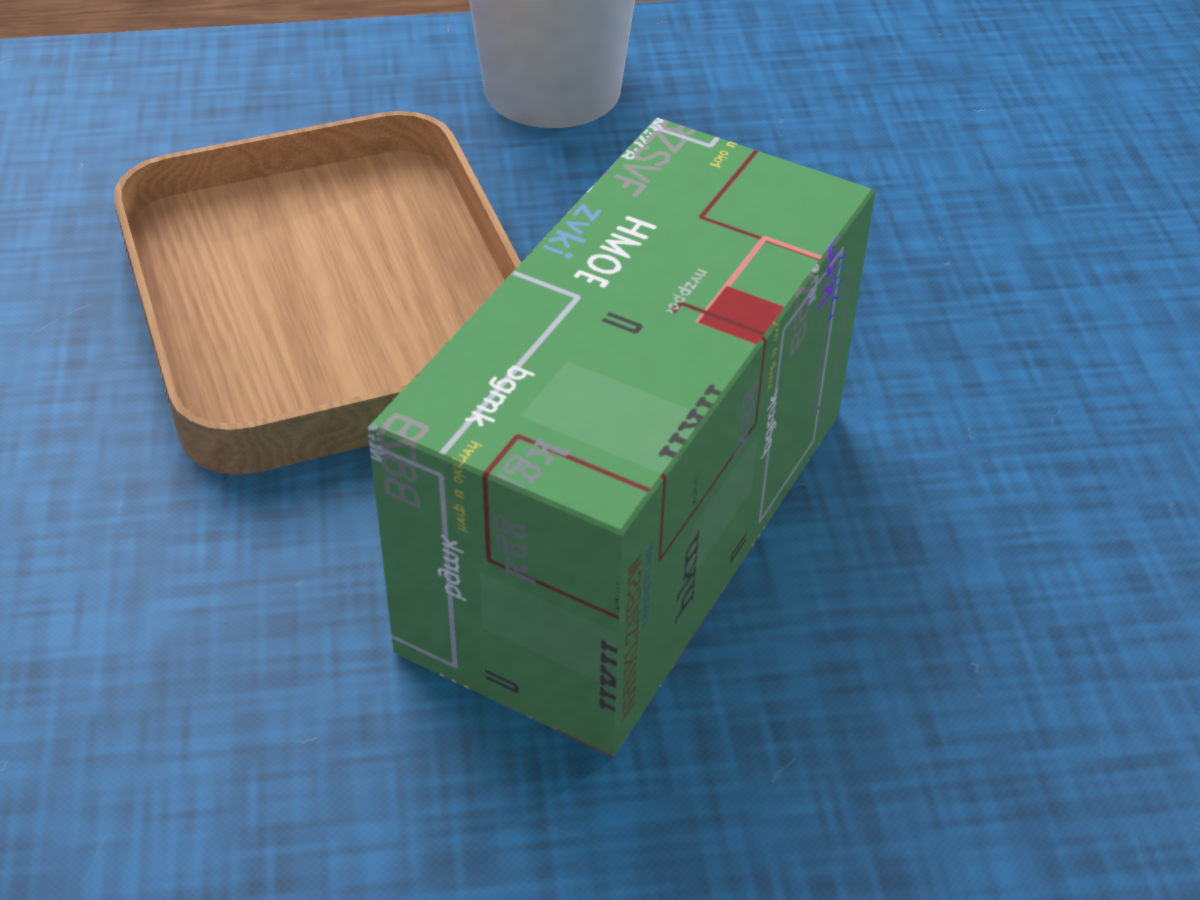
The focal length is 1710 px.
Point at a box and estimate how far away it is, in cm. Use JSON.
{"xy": [618, 428], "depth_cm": 35.3}
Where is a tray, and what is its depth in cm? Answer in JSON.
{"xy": [305, 279], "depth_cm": 49.9}
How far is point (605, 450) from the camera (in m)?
0.348
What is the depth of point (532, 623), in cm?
36.9
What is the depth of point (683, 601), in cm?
39.2
